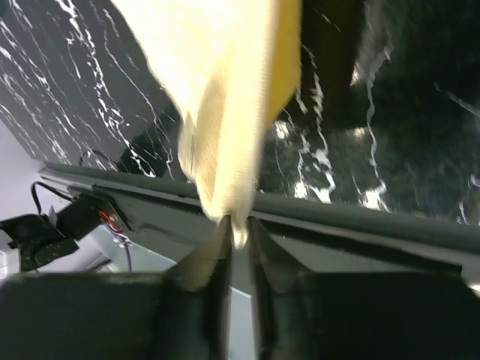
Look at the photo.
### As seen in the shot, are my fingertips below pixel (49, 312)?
No.

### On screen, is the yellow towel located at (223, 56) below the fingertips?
No.

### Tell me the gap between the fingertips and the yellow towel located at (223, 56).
The gap is 84 millimetres.

